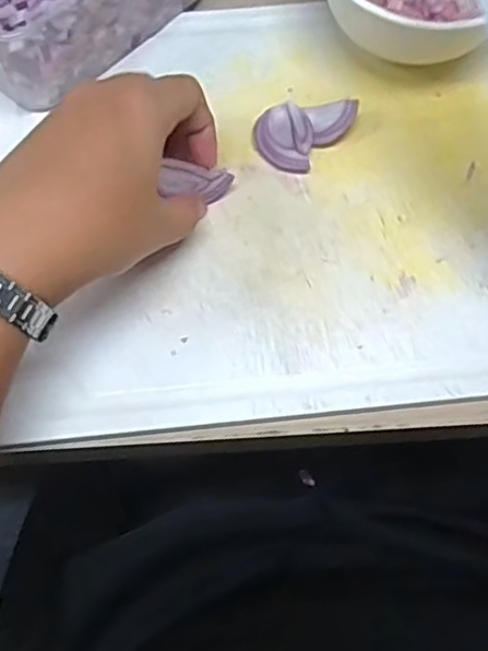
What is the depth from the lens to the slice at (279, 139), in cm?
35.7
